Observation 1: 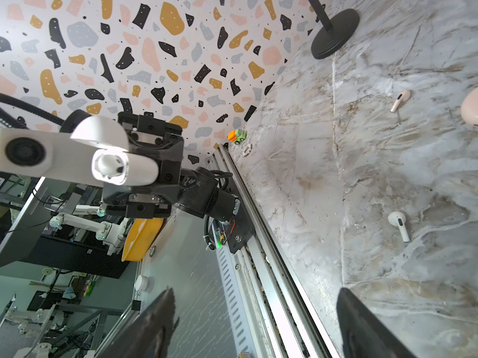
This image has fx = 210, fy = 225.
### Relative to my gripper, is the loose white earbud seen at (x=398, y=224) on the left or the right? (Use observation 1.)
right

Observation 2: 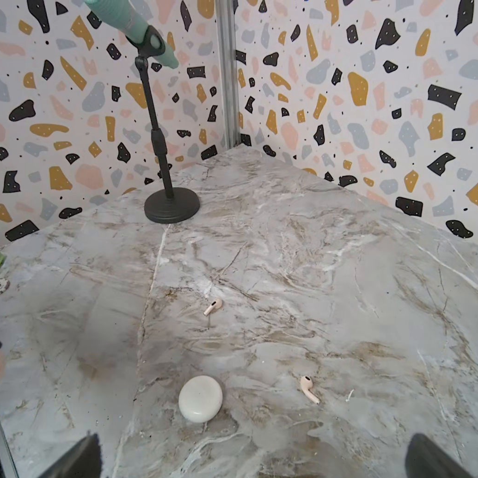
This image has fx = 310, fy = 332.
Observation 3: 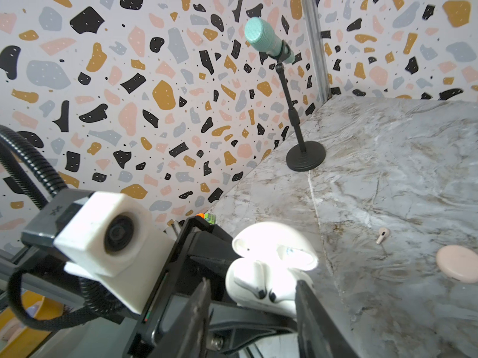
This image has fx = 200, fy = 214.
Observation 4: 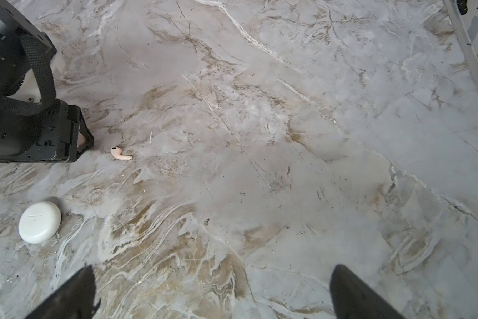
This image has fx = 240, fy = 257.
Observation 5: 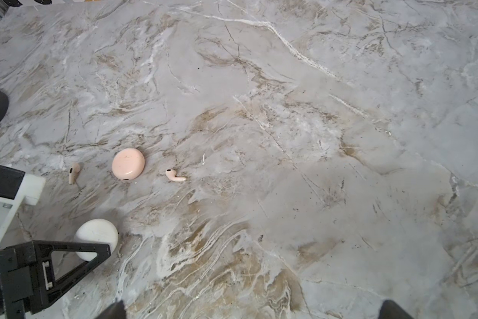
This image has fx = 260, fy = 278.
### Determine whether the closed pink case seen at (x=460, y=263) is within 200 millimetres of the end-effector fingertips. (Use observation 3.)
no

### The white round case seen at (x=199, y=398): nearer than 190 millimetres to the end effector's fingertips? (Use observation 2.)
no

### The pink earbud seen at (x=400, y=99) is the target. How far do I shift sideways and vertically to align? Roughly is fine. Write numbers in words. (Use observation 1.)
right by two hundred six millimetres, then up by fifty-five millimetres

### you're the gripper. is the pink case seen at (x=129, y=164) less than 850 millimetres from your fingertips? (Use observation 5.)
yes

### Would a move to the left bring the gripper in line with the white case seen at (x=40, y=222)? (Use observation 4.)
yes

